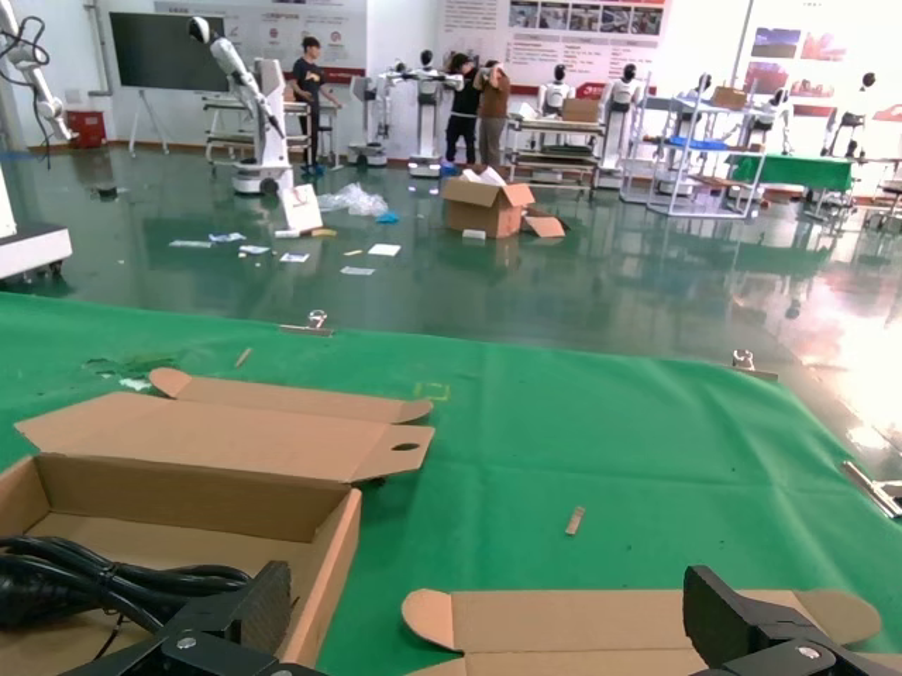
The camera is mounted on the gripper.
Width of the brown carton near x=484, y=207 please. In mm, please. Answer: That'd be about 341 mm.
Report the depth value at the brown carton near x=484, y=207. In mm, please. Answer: I'd estimate 4154 mm.
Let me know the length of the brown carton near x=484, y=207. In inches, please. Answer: close to 23.5 in
